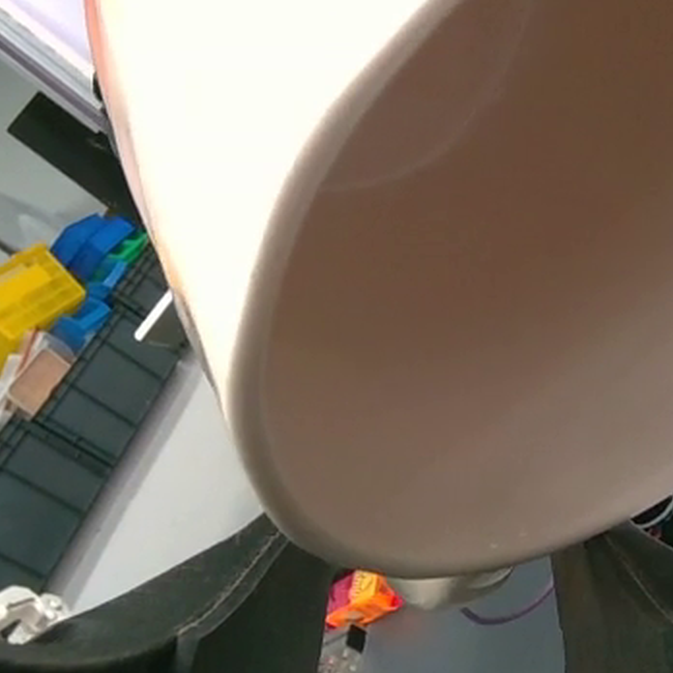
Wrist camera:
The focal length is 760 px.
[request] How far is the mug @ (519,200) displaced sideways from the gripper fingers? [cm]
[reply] It comes to 1.4 cm to the right.
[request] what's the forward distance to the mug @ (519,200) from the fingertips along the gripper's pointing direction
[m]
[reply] Estimated 0.034 m.
